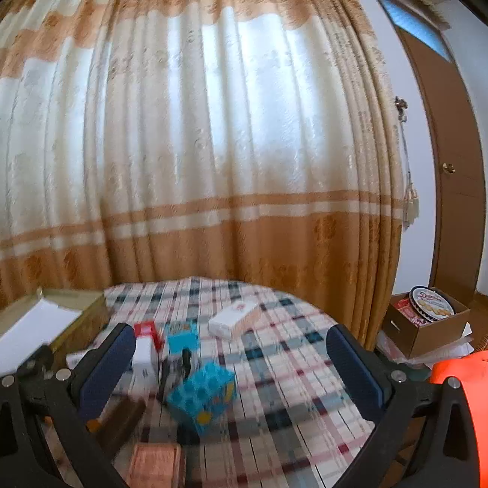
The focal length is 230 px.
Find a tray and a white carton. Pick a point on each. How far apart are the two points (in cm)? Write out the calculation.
Tray: pixel (85, 312), depth ~ 29.9 cm
White carton: pixel (234, 319), depth ~ 31.5 cm
Offset in the image plane ~ 22.8 cm
Depth offset = 31.5 - 29.9 = 1.6 cm
Distance = sqrt(offset in the image plane**2 + depth offset**2) = sqrt(22.8**2 + 1.6**2) = 22.9 cm
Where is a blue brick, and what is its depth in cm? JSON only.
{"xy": [202, 394], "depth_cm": 17.1}
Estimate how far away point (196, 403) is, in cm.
16.2
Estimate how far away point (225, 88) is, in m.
0.506
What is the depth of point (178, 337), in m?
0.280
